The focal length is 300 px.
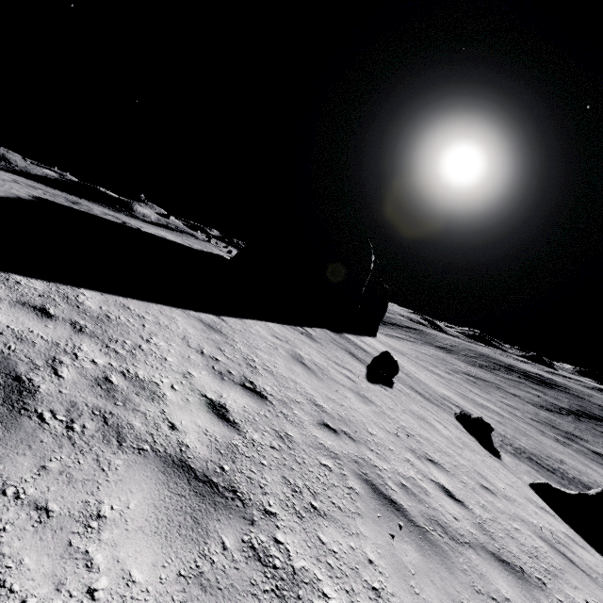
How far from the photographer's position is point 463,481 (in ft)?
19.5

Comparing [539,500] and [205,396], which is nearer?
[205,396]

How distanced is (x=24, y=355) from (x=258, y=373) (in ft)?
10.9

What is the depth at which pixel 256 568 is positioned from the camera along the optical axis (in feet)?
6.72

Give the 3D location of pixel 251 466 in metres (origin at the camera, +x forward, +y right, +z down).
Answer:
(2.99, -0.50, 1.64)

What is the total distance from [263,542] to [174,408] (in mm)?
1542

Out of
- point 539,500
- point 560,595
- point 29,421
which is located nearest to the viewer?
point 29,421

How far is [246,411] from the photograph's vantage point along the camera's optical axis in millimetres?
3953

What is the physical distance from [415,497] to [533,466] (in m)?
14.0

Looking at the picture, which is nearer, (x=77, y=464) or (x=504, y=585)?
(x=77, y=464)

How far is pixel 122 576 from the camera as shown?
1.60 metres

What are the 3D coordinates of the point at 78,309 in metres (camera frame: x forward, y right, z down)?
(3.94, -2.91, 0.10)

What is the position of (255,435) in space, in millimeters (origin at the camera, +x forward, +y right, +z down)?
(3549, -538, 1580)

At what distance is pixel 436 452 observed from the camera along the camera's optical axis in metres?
6.75

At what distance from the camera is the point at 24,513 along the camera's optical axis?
1.61m

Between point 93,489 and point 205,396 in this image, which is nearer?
point 93,489

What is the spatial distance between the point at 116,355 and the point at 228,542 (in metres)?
2.36

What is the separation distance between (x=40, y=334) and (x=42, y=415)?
121cm

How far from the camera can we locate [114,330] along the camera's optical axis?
3971 millimetres

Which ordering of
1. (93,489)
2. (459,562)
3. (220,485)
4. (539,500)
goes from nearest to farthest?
1. (93,489)
2. (220,485)
3. (459,562)
4. (539,500)

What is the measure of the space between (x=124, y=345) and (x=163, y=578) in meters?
2.72

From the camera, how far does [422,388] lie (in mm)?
17047

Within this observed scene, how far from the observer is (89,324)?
3746 millimetres
